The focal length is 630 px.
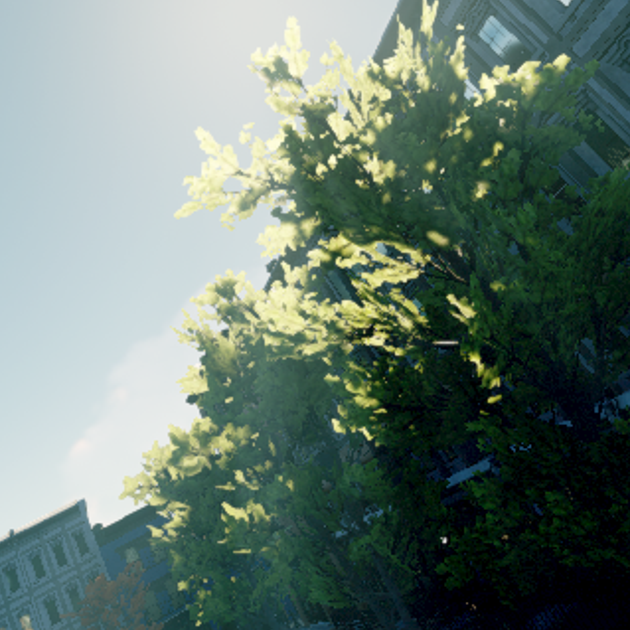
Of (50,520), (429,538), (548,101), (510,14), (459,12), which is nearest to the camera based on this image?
(548,101)

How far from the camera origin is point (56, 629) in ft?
146

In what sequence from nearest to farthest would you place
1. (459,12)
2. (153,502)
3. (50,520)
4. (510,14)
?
1. (510,14)
2. (459,12)
3. (153,502)
4. (50,520)

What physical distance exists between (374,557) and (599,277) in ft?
32.7

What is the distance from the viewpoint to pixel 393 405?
8924mm

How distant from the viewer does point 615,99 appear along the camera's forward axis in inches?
498

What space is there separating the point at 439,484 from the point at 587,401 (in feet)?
24.8

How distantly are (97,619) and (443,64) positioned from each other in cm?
4501

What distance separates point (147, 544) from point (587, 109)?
4398 centimetres

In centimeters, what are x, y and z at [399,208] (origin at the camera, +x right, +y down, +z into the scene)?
(102, -141, 817)

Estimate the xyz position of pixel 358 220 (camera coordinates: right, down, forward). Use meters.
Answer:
(0.53, -1.33, 8.63)

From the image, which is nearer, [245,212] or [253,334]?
[245,212]

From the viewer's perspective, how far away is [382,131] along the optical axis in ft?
24.8

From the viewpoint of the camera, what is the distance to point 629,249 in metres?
9.02

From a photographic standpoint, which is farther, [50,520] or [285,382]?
[50,520]

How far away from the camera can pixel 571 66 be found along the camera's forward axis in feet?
42.6

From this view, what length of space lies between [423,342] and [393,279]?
107cm

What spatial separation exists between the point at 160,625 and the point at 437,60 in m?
45.5

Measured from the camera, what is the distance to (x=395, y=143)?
7.85 m

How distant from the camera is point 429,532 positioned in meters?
16.2

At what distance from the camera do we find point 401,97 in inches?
394

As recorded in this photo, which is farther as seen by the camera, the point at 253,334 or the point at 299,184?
the point at 253,334

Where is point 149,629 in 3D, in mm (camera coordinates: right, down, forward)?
(-11305, 20026, 44323)
